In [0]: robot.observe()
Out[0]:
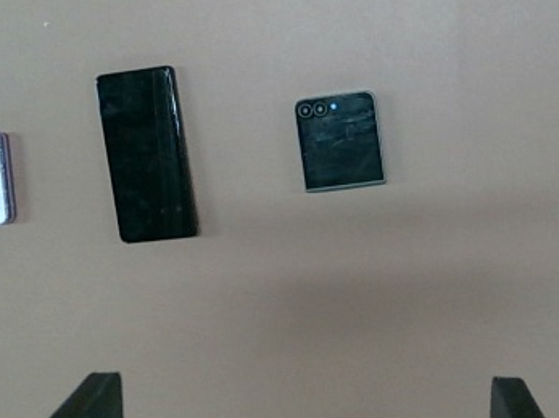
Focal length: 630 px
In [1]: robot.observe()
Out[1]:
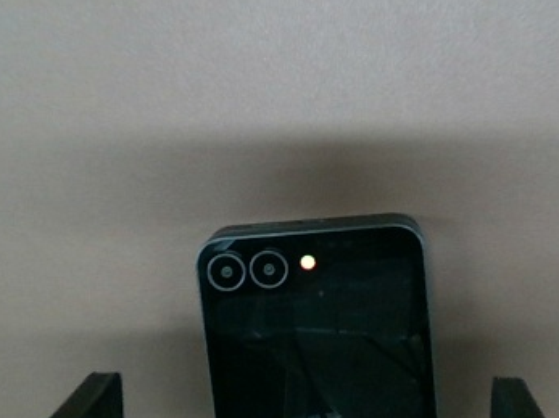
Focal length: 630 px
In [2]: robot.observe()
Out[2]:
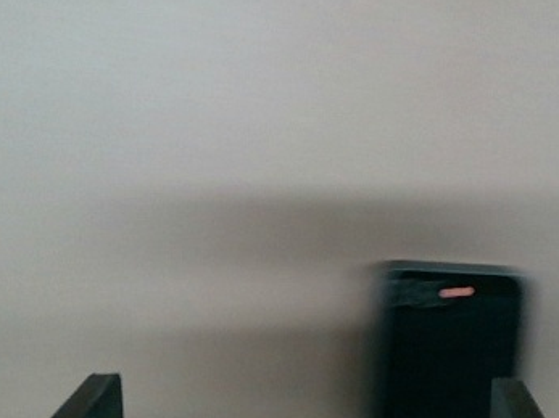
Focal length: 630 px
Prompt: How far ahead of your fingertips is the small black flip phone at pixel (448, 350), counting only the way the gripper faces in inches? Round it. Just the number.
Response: 4

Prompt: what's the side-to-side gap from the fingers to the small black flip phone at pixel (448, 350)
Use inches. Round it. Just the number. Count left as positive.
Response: -2

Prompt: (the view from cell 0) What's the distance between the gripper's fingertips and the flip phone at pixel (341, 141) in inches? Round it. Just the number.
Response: 16

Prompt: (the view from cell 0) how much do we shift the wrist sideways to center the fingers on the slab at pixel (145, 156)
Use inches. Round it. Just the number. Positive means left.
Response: 7

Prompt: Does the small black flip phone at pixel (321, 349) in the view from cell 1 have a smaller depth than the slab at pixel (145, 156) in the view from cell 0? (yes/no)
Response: yes

